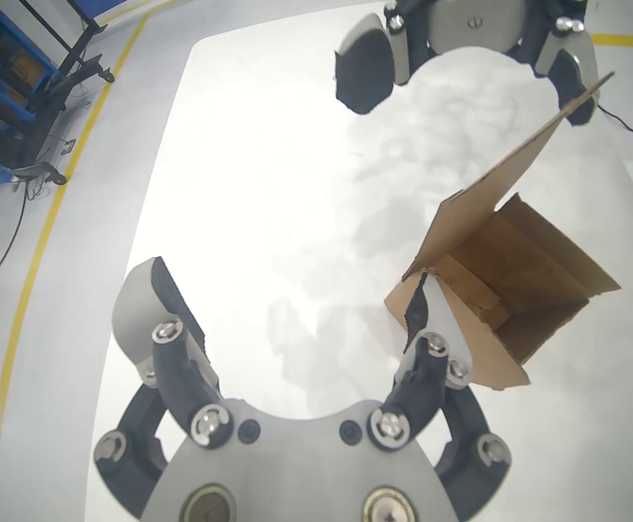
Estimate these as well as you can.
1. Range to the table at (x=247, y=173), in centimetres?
31.1 centimetres.
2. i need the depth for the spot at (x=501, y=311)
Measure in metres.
0.201 metres.
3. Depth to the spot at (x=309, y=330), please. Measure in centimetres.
23.1 centimetres.
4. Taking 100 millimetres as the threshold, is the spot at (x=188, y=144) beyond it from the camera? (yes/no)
Yes.
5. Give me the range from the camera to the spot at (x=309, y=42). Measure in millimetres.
377 millimetres.
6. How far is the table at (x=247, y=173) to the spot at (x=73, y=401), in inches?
52.3 inches.
